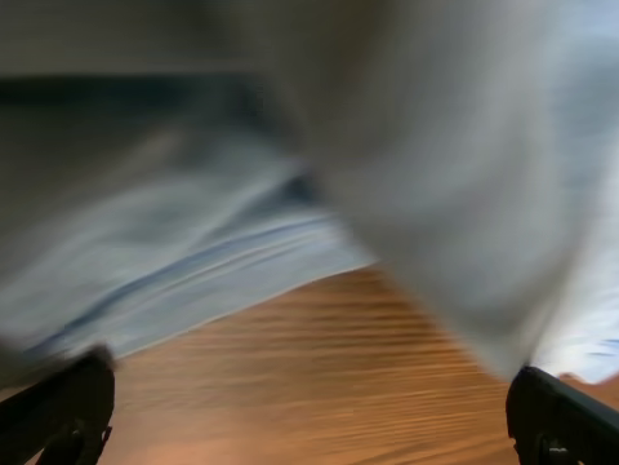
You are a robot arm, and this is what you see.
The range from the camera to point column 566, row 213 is four inches.
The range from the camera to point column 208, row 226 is three inches.
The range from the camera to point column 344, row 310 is four inches.
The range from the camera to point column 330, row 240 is four inches.
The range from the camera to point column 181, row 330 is four inches.
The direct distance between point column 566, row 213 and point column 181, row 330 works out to four inches.
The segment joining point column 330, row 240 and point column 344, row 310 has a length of one inch.
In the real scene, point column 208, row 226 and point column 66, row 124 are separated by one inch, point to point.
